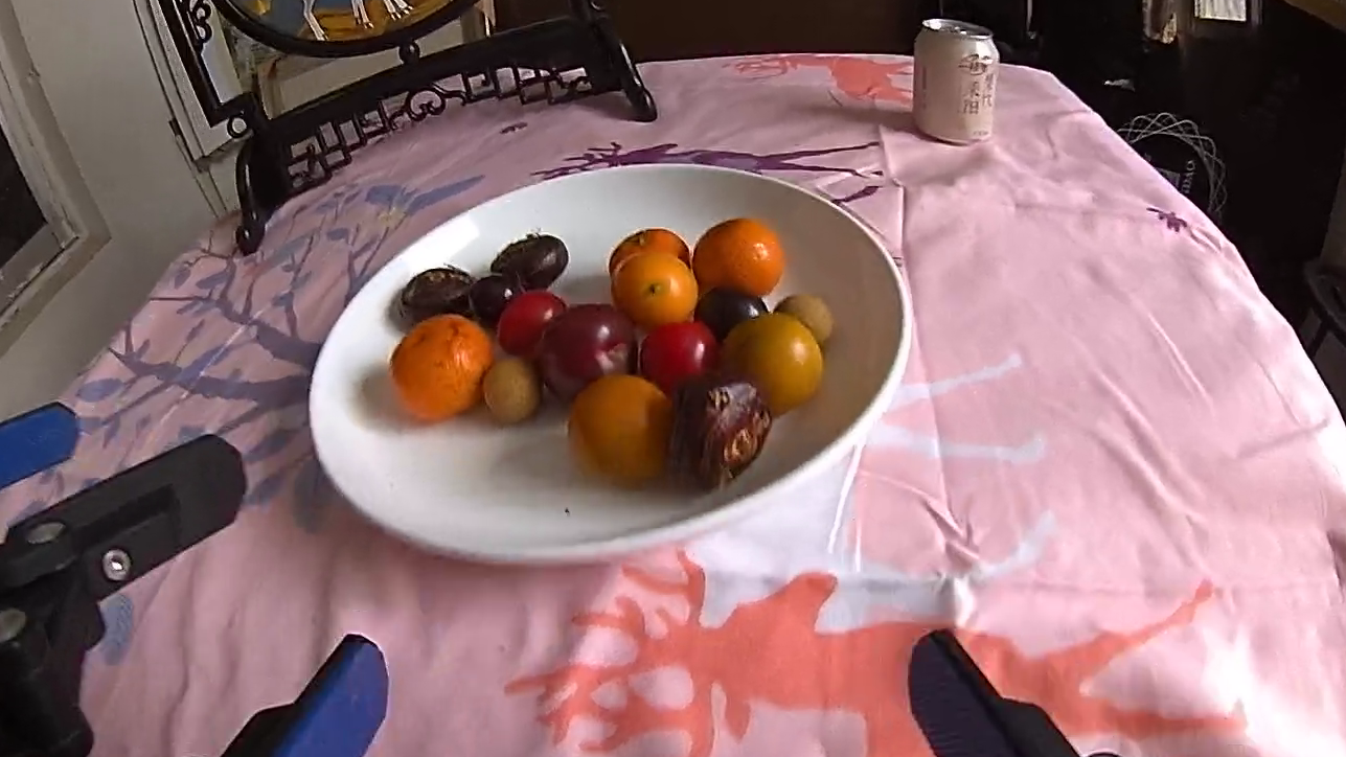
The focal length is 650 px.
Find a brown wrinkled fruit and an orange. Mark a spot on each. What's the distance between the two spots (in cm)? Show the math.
Brown wrinkled fruit: at (720, 421), depth ≈ 19.9 cm
Orange: at (622, 427), depth ≈ 20.9 cm
Difference across the image ≈ 3.1 cm
Depth difference = 20.9 - 19.9 = 1.0 cm
Total distance = sqrt(difference across the image^2 + depth difference^2) = sqrt(3.1^2 + 1.0^2) = 3.3 cm
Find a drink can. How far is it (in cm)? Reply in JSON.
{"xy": [957, 82], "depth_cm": 36.3}
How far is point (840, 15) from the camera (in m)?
0.908
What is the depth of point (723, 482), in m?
0.210
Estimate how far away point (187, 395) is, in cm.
33.8
